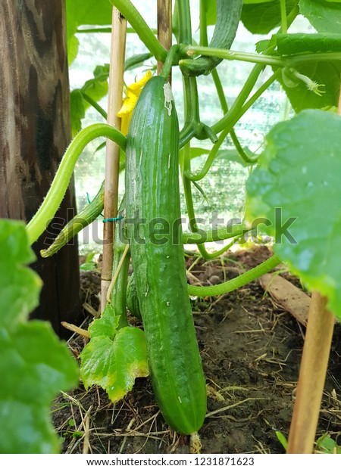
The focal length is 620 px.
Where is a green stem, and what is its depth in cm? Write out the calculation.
Position in the image: (66, 175)
Opposite edges: (28, 236), (104, 124)
Size in pixels = √((104 - 28)² + (236 - 124)²) = 135 px
True size ≈ 9.7 cm
Distance = focal length · true size / size in pixels = 620 · 9.7 / 135 = 44.5 cm
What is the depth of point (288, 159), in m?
0.374
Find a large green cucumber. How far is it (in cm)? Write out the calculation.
Position in the image: (162, 258)
Opposite edges: (147, 82), (183, 433)
Size in pixels = √((183 - 147)² + (433 - 82)²) = 353 px
True size ≈ 28.5 cm
Distance = focal length · true size / size in pixels = 620 · 28.5 / 353 = 50.1 cm
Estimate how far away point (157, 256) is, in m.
0.495
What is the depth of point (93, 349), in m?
0.503
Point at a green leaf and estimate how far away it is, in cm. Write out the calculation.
Position in the image: (115, 361)
Opposite edges: (86, 387), (144, 334)
Size in pixels = √((144 - 86)² + (387 - 334)²) = 79 px
True size ≈ 6.4 cm
Distance = focal length · true size / size in pixels = 620 · 6.4 / 79 = 50.2 cm
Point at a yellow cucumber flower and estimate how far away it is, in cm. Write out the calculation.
Position in the image: (131, 101)
Opposite edges: (120, 131), (148, 70)
Size in pixels = √((148 - 120)² + (131 - 70)²) = 67 px
True size ≈ 6.0 cm
Distance = focal length · true size / size in pixels = 620 · 6.0 / 67 = 55.5 cm
